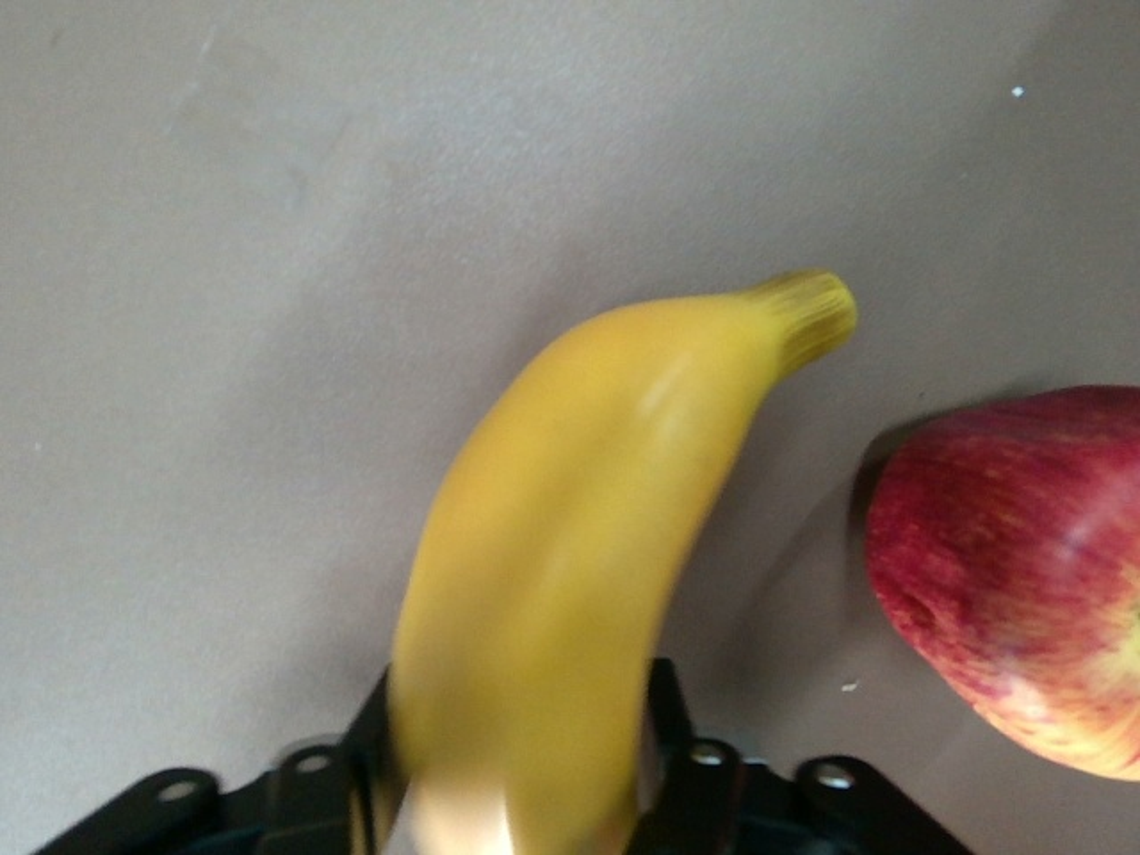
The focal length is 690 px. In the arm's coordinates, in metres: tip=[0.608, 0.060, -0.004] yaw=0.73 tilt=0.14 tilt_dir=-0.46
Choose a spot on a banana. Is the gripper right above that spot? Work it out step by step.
Banana: at (572, 506)
Spot straight below the gripper: (532, 688)
Gap right in the picture ≈ 0.009 m
Gap up in the picture ≈ 0.059 m
Picture right, in the arm's axes = (cos(yaw), sin(yaw)) = (cos(0.73), sin(0.73)) = (0.745, 0.667)
Picture up, in the arm's axes = (-sin(yaw), cos(yaw)) = (-0.667, 0.745)
Move = gap right × picture right + gap up × picture up = 0.009 × (0.745, 0.667) + 0.059 × (-0.667, 0.745) = (-0.033, 0.050) m
New position = tip + move = (0.608, 0.060) + (-0.033, 0.050) = (0.575, 0.110) m
Distance to move = √((-0.033)² + 0.050²) = 0.060 m
Lined up (within 0.02 m)? 0.060 ≥ 0.02, so no
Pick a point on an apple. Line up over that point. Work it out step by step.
Apple: at (1003, 515)
Spot straight below the gripper: (532, 688)
Gap right in the picture ≈ 0.082 m
Gap up in the picture ≈ 0.056 m
Picture right, in the arm's axes = (cos(yaw), sin(yaw)) = (cos(0.73), sin(0.73)) = (0.745, 0.667)
Picture up, in the arm's axes = (-sin(yaw), cos(yaw)) = (-0.667, 0.745)
Move = gap right × picture right + gap up × picture up = 0.082 × (0.745, 0.667) + 0.056 × (-0.667, 0.745) = (0.024, 0.096) m
New position = tip + move = (0.608, 0.060) + (0.024, 0.096) = (0.632, 0.156) m
Distance to move = √(0.024² + 0.096²) = 0.099 m
Already lined up (within 0.02 m)? 0.099 ≥ 0.02, so no
